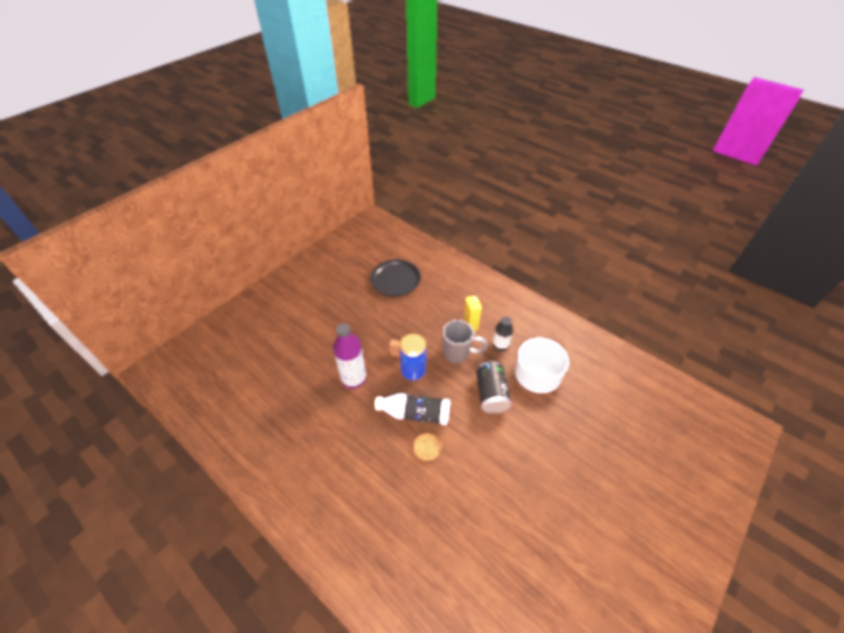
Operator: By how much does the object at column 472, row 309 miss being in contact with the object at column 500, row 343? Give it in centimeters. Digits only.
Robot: 5.5
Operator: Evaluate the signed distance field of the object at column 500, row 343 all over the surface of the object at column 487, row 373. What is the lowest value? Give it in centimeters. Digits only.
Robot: 8.2
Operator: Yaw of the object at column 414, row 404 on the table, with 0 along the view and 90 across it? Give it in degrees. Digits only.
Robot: 82
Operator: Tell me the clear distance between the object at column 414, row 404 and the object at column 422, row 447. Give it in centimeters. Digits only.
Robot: 2.7
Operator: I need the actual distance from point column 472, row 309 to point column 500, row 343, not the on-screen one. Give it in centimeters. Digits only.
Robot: 12.2
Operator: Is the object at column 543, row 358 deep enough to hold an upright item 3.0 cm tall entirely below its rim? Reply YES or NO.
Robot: YES
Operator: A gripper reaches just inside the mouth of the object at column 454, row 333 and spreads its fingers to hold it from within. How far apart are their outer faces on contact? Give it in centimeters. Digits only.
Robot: 7.6
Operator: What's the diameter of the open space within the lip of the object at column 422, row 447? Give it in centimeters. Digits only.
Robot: 6.3
